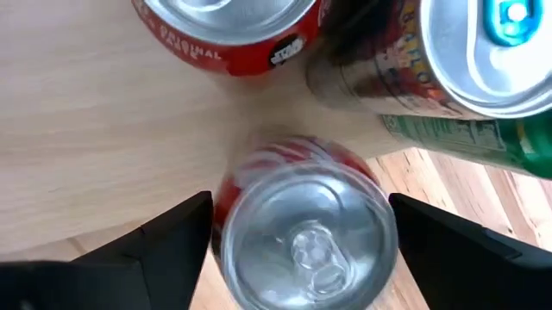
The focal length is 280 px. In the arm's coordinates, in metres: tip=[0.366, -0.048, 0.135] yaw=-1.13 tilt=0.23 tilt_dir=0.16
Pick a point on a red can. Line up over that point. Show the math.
Red can: pixel (306, 241)
Going straight down, the gripper lands at: (307, 202)
Error right in the picture ≈ -0.004 m
Error up in the picture ≈ -0.005 m
Picture right, in the arm's axes = (cos(yaw), sin(yaw)) = (cos(-1.13), sin(-1.13)) = (0.427, -0.904)
Picture up, in the arm's axes = (-sin(yaw), cos(yaw)) = (0.904, 0.427)
Move = error right × picture right + error up × picture up = -0.004 × (0.427, -0.904) + (-0.005) × (0.904, 0.427) = (-0.006, 0.001) m
Target = tip + move = (0.366, -0.048) + (-0.006, 0.001) = (0.360, -0.047) m
Length of the move = √((-0.006)² + 0.001²) = 0.006 m
Already lined up (within 0.02 m)? 0.006 < 0.02, so yes
